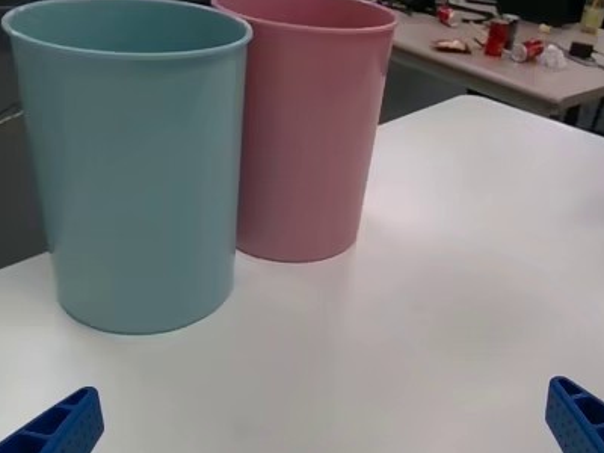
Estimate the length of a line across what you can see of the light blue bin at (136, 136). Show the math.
Actual size ~ 14.0 cm
Opposite edges: (35, 165), (237, 165)
Size in pixels = 237 - 35 = 202 px
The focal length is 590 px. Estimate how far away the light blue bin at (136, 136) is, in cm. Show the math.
Depth = focal length * actual size / size in pixels = 590 * 14.0 / 202 = 40.9 cm
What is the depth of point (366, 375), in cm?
45.3
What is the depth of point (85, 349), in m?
0.45
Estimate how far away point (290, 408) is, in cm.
41.8
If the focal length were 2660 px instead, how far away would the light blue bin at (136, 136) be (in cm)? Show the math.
Depth = focal length * actual size / size in pixels = 2660 * 14.0 / 202 = 184.4 cm
